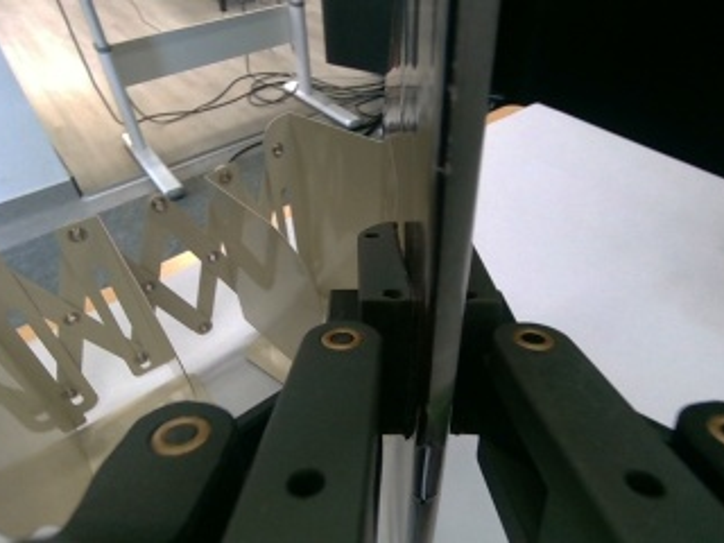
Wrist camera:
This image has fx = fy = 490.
Prompt: How much distance lies between the point at (453,170) and the pale wooden zigzag rack at (125,306), point to point (inches)?
Response: 10.9 in

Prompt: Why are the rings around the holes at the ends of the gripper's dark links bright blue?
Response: Those rings are not blue; they are a brassy gold colour.

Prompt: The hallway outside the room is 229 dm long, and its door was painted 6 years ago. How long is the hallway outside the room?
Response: The hallway is 229 dm long.

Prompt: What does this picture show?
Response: A dark robot gripper holds a thin, upright, shiny-edged object over a white surface, beside a beige expandable rack with crisscrossing slats, with a metal table frame and cables on the floor behind.

Prompt: What's the camera depth reading for the point at (453,170) (inches)?
Response: 2.4 in

Prompt: Say whether the pale wooden zigzag rack at (125,306) sits closer to the lens than the spot at (365,369) does. True or false?
Response: False

Prompt: Quick one: depth of the spot at (537,107) (inches)?
Response: 27.2 in

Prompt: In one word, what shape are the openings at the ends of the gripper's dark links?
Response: Round

